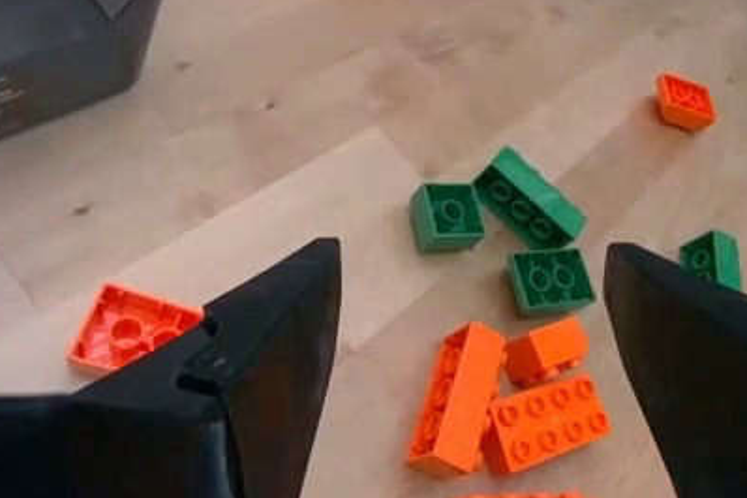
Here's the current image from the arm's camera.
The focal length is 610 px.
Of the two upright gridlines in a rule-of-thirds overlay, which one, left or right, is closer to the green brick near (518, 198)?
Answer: Right
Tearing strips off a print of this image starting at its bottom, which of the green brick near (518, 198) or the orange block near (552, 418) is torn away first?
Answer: The orange block
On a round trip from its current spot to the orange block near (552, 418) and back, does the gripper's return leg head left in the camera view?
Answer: Yes
